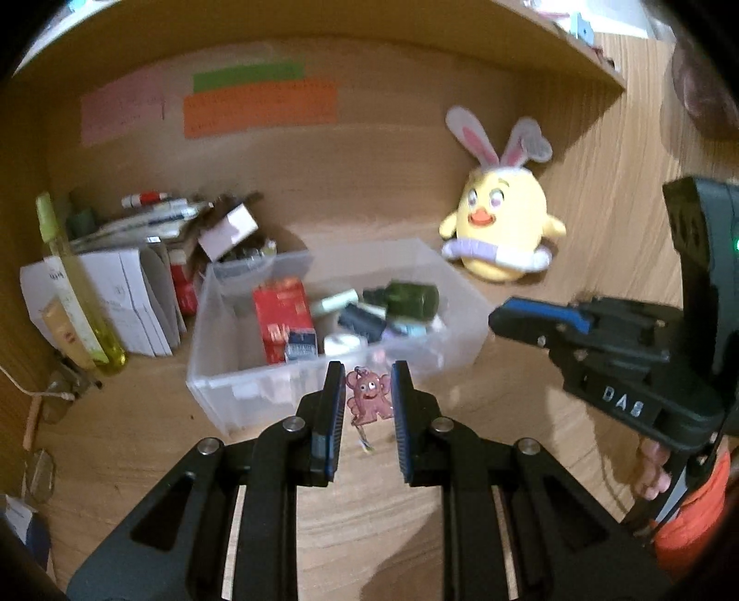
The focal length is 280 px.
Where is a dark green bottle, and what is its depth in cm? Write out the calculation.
Position in the image: (406, 299)
Edge pixels: (398, 318), (402, 281)
Span in pixels = √((402 − 398)² + (318 − 281)²) = 37 px
Real span ≈ 4.1 cm
Distance = focal length × real span ÷ span in pixels = 280 × 4.1 ÷ 37 = 31.0 cm
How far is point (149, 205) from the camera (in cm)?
27.6
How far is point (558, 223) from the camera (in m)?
0.30
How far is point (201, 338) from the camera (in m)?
0.19
